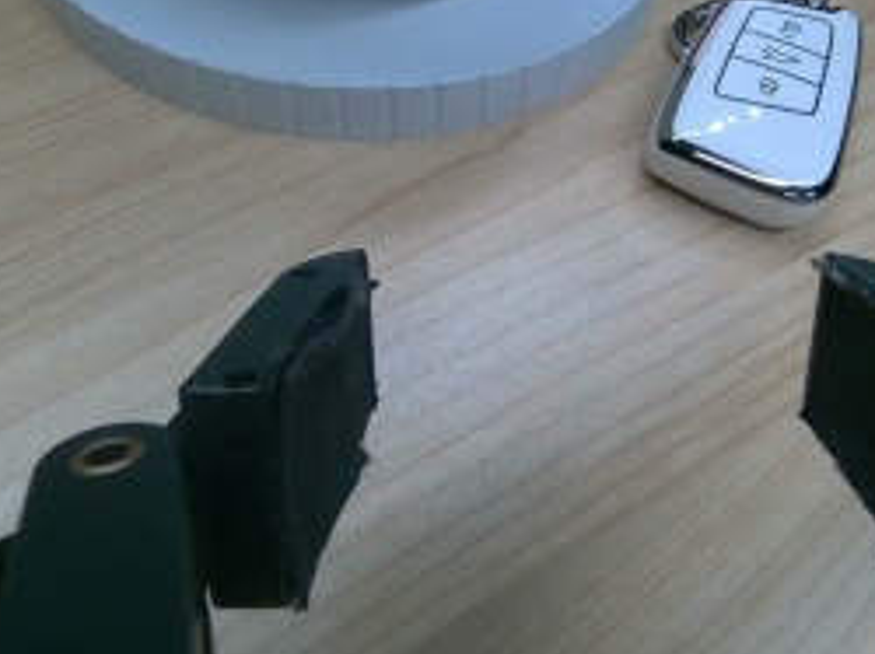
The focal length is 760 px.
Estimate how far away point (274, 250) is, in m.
0.150
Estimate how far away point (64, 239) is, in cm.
14.5
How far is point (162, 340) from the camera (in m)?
0.136
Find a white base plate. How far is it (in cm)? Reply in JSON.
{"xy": [288, 40], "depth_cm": 16.4}
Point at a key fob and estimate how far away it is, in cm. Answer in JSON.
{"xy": [747, 141], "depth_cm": 16.0}
